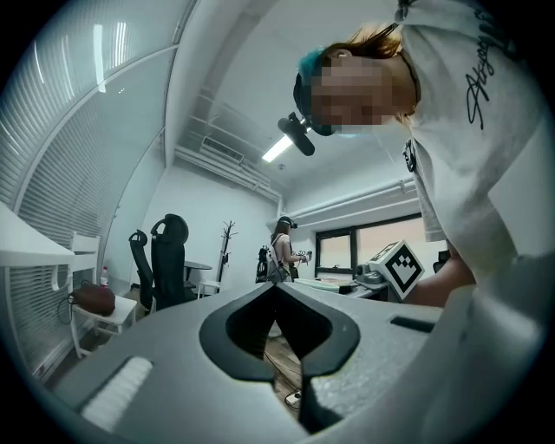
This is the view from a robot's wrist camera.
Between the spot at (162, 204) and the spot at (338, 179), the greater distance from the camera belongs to the spot at (338, 179).
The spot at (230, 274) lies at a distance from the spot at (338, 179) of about 3.13 m.
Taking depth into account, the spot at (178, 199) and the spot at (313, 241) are 3.11 m apart.
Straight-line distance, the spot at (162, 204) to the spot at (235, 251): 1.80 m.
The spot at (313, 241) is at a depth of 3.04 m.
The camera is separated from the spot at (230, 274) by 2.63 m.
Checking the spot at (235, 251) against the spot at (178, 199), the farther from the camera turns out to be the spot at (235, 251).
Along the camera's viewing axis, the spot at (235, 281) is 2.67 m out.
